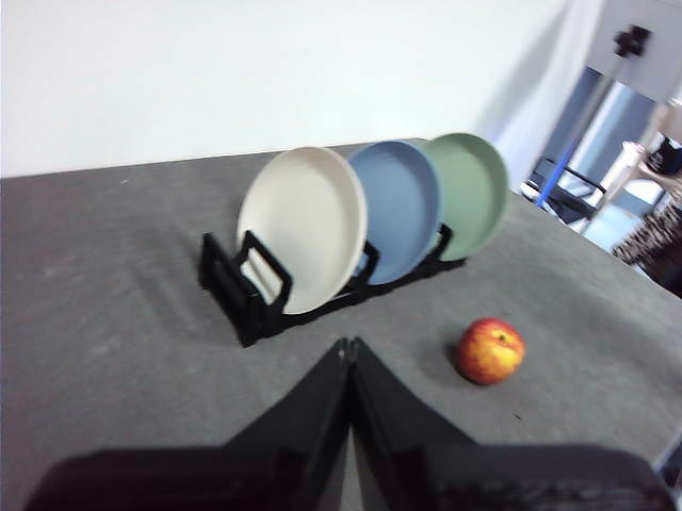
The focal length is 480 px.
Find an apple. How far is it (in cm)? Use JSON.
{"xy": [490, 351], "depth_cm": 55.4}
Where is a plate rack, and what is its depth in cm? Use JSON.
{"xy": [239, 286], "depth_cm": 52.7}
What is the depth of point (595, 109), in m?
1.299
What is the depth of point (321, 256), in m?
0.573
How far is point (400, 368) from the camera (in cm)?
57.9
